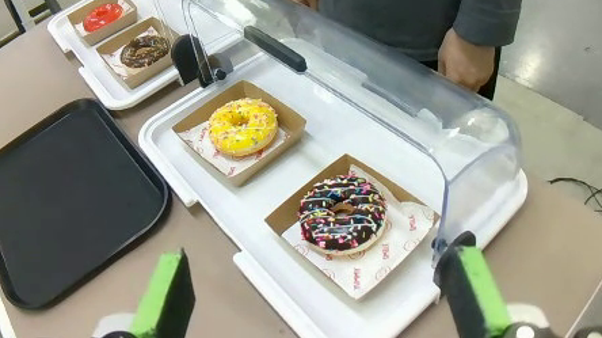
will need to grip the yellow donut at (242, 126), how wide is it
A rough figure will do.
I'd put it at 9cm.

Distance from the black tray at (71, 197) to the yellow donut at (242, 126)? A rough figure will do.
That's roughly 27cm.

